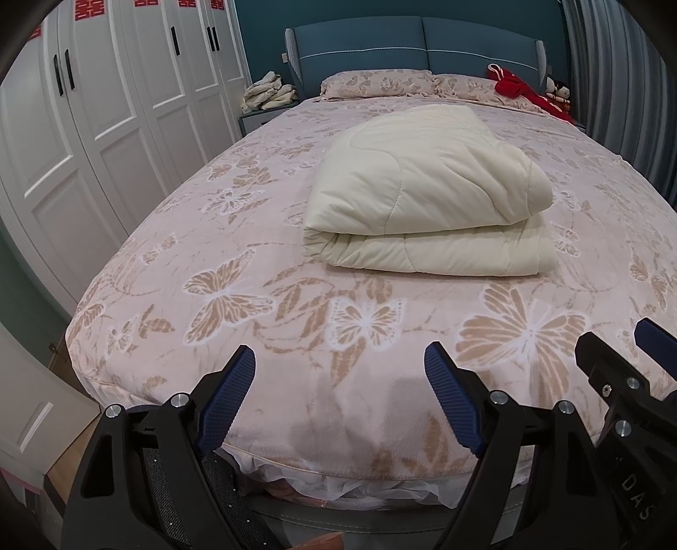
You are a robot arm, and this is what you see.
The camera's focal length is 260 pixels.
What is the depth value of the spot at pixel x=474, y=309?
Looks like 21.4 cm.
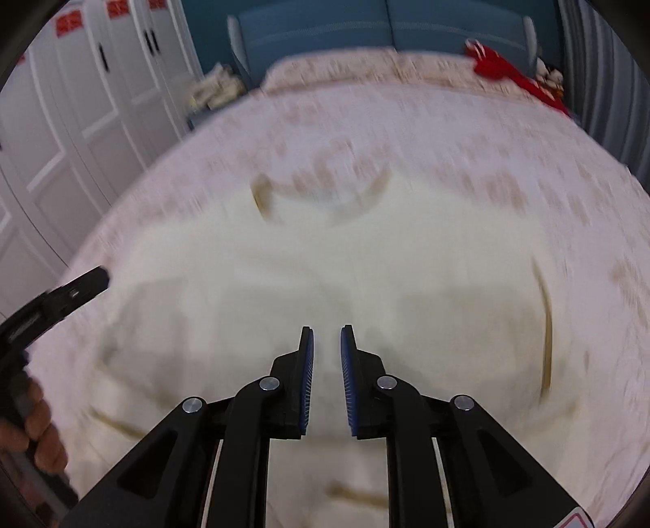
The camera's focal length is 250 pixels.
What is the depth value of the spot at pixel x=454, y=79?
Looks like 78.1 cm.
